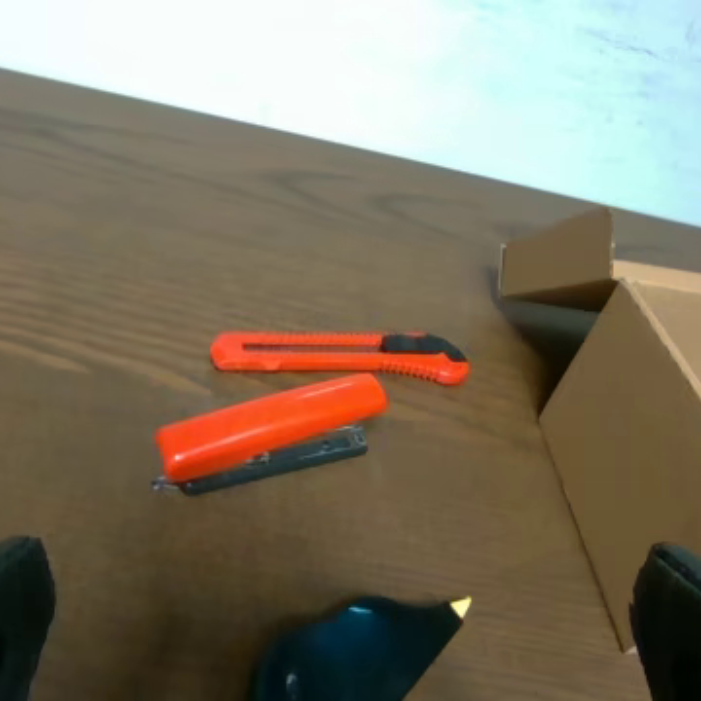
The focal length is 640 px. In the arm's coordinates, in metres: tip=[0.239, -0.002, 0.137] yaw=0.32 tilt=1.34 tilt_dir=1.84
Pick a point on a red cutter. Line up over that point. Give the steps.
Red cutter: pixel (409, 353)
Going straight down, the gripper lands: below the image
Gap right in the image ≈ 0.070 m
Gap up in the image ≈ 0.227 m
Image right, in the arm's axes = (cos(yaw), sin(yaw)) = (cos(0.32), sin(0.32)) = (0.949, 0.315)
Image up, in the arm's axes = (-sin(yaw), cos(yaw)) = (-0.315, 0.949)
Move = gap right · image right + gap up · image up = 0.070 · (0.949, 0.315) + 0.227 · (-0.315, 0.949) = (-0.005, 0.237) m
New position = tip + move = (0.239, -0.002) + (-0.005, 0.237) = (0.234, 0.235) m
Distance to move = √((-0.005)² + 0.237²) = 0.237 m
Already lined up (within 0.02 m)? 0.237 ≥ 0.02, so no
